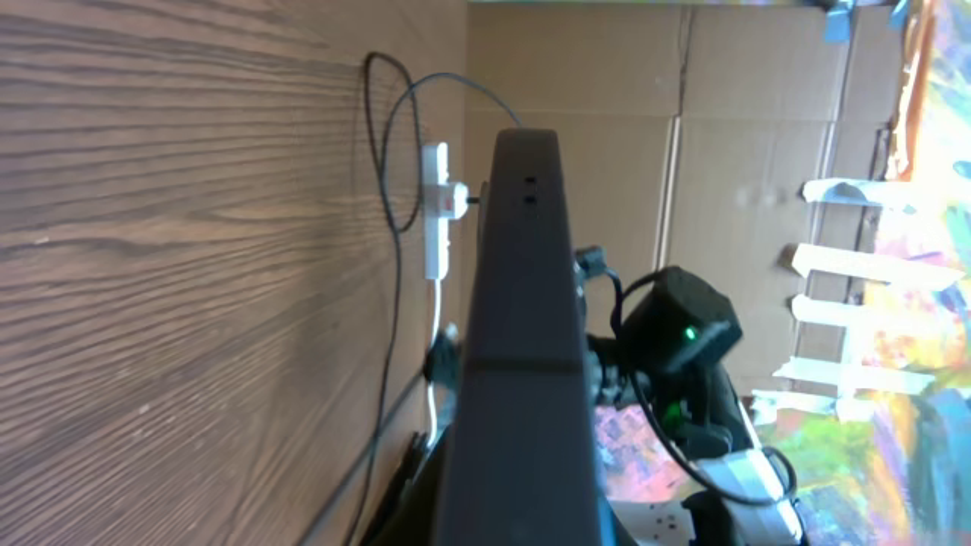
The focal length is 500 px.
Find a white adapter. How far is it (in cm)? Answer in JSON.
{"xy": [446, 194], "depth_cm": 69.9}
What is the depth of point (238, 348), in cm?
28.7
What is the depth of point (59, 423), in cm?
17.9
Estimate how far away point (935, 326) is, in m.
1.034
